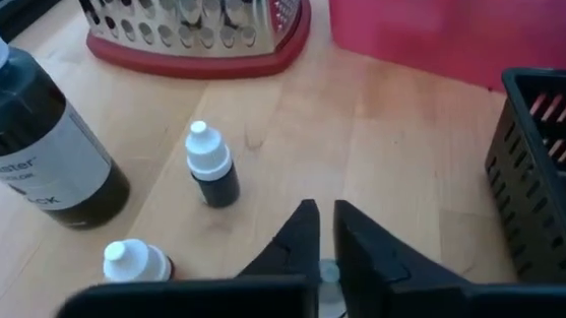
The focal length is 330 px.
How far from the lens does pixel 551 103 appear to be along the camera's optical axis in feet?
0.44

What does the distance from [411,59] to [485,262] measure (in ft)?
0.42

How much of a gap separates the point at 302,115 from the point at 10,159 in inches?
5.15

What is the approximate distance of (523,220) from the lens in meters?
0.12

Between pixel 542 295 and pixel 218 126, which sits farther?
pixel 218 126

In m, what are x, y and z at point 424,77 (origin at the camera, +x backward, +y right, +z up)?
(-0.205, 0.090, 0.052)

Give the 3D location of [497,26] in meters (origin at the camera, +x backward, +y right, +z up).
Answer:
(-0.169, 0.115, 0.071)

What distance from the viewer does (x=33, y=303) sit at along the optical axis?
0.450 feet

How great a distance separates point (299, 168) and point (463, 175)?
0.08 m

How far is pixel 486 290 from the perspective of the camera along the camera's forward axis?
0.04 metres

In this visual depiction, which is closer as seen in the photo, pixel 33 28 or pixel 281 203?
pixel 281 203

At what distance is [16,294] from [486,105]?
25.2 cm

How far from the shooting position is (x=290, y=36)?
215mm

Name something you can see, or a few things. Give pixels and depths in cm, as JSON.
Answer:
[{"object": "tiny bottle", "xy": [211, 165], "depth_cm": 13.3}]

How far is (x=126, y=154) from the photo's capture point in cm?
17.9

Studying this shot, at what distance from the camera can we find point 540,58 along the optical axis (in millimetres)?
170

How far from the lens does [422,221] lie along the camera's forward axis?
15.0 centimetres

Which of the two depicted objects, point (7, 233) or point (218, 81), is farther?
point (218, 81)
